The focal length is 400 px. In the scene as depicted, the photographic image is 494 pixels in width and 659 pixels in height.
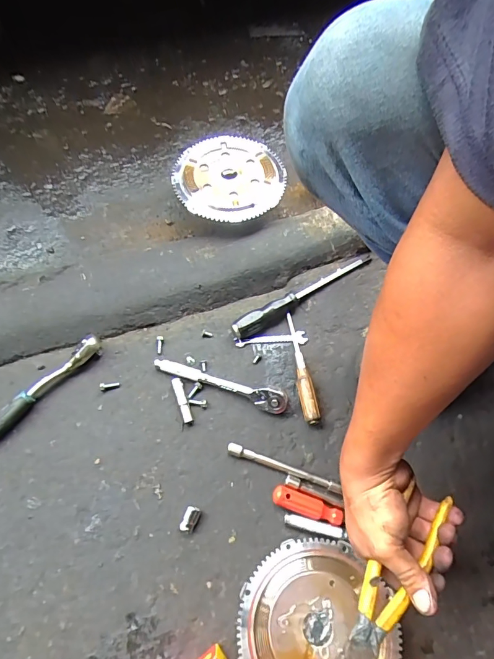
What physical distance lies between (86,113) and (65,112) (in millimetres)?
41

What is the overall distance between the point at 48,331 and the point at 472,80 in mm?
582

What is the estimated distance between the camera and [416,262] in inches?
10.33

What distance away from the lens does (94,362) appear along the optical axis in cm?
60.0

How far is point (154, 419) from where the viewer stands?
572 mm

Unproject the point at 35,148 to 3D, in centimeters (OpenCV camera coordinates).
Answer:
(-40.0, -34.3, 76.6)

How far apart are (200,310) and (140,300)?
9.3 centimetres

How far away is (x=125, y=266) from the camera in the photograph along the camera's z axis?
638 millimetres

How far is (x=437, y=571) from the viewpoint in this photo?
36.8cm

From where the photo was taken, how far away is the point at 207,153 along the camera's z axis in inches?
27.05

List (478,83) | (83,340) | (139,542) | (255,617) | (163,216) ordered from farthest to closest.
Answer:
1. (163,216)
2. (83,340)
3. (139,542)
4. (255,617)
5. (478,83)

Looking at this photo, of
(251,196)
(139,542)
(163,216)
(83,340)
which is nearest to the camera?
(139,542)

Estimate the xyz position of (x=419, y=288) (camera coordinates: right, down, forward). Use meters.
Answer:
(0.113, -0.027, 0.265)

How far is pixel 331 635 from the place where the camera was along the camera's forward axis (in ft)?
1.503

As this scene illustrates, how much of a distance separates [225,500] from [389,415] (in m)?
0.297

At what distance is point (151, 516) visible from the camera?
0.525 metres

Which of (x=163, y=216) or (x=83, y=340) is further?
(x=163, y=216)

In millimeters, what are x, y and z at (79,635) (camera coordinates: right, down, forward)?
(-196, 359, 475)

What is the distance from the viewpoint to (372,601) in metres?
0.364

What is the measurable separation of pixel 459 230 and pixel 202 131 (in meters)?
0.716

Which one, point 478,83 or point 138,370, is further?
point 138,370

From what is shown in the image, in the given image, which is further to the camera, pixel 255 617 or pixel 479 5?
pixel 255 617

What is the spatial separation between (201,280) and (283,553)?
1.277ft
